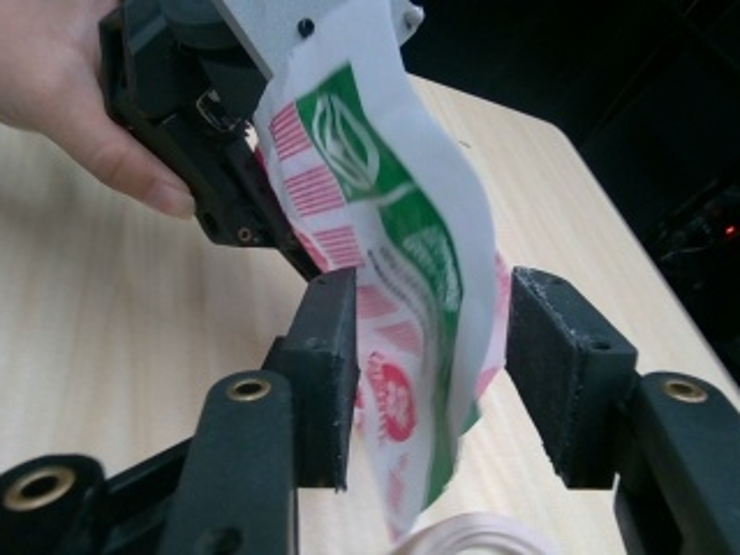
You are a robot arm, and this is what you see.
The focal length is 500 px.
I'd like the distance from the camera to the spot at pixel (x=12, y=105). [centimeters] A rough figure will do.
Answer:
17
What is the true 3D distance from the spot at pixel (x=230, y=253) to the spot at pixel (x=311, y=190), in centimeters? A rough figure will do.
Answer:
17
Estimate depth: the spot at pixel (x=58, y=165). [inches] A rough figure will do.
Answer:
11
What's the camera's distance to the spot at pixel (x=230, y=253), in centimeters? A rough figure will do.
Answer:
30
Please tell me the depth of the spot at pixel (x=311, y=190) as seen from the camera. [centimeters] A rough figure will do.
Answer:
15
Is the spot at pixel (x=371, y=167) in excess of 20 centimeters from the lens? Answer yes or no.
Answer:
No
